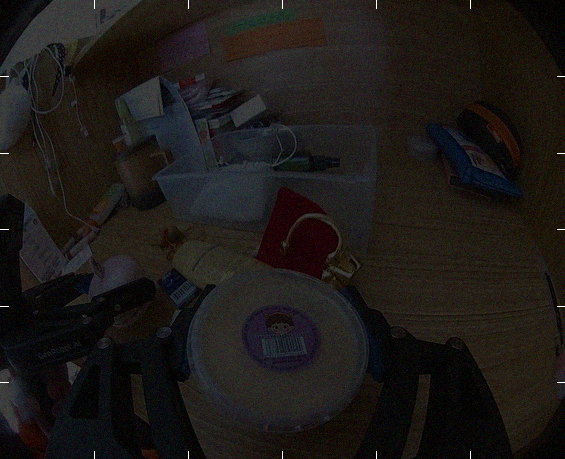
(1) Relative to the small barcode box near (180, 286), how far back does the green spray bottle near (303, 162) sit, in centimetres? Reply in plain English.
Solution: About 10 centimetres.
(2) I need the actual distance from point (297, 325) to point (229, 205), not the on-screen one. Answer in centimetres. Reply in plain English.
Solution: 17 centimetres
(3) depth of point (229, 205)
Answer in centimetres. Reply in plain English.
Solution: The camera is 22 centimetres from point (229, 205).
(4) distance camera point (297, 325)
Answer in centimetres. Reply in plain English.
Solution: Maybe 8 centimetres.
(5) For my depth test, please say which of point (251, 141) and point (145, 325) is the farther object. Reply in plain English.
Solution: Point (251, 141) is the more distant one.
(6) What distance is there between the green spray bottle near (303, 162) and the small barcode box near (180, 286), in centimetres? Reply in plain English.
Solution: Around 21 centimetres.
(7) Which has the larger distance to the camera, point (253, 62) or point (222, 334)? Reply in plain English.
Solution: I'd go with point (253, 62).
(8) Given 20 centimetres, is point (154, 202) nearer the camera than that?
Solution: No.
